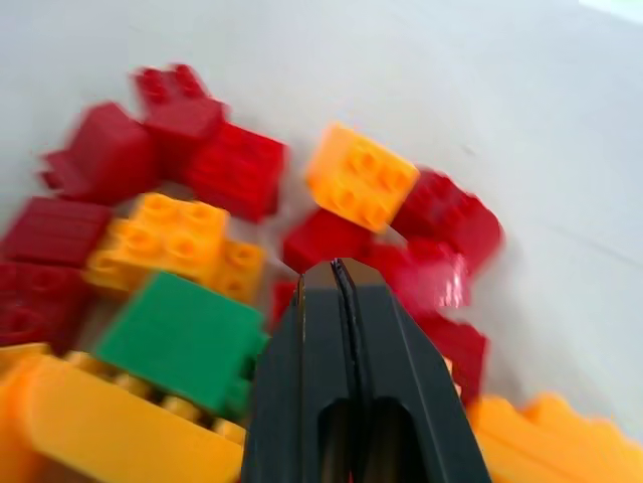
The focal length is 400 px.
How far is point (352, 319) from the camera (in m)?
0.07
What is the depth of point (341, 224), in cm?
15.1
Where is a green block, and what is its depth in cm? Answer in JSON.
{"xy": [184, 337], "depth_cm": 10.5}
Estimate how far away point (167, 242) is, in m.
0.13
